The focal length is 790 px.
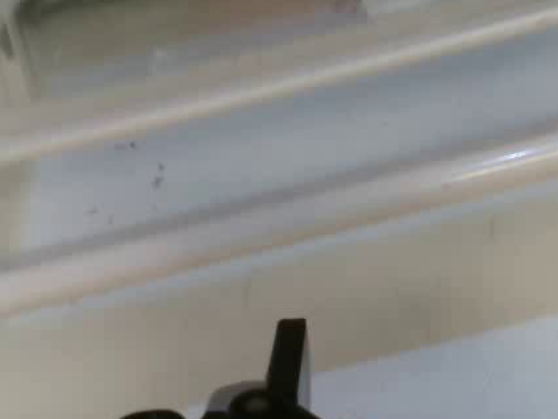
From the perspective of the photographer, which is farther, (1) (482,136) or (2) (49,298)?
(1) (482,136)

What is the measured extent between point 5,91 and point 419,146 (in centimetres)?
24.1

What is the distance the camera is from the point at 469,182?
0.823 feet

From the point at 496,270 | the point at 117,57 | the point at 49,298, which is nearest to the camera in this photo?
the point at 49,298

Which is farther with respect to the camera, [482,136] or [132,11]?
[132,11]

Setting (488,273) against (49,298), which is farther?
(488,273)

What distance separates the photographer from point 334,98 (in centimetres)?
42.1

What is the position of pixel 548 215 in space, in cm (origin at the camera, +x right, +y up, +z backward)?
(12.4, -0.3, -35.9)

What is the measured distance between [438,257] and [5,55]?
0.946 ft

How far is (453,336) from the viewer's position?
13.36 inches

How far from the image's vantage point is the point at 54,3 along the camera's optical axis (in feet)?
1.623

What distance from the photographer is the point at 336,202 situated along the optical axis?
25.5cm

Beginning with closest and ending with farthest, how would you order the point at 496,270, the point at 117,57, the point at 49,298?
1. the point at 49,298
2. the point at 496,270
3. the point at 117,57

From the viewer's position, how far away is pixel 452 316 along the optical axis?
0.344 m

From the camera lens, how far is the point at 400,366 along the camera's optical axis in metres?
0.338

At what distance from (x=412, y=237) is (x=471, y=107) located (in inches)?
3.17

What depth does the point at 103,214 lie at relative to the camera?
413mm

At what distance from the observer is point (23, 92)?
467 mm

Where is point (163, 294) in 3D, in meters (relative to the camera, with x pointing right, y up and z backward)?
(-0.054, -0.040, -0.381)

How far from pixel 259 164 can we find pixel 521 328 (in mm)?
154

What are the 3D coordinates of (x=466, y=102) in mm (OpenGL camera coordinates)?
(96, 55, -401)

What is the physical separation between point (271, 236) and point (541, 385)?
14.1 centimetres

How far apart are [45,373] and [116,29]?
0.691ft
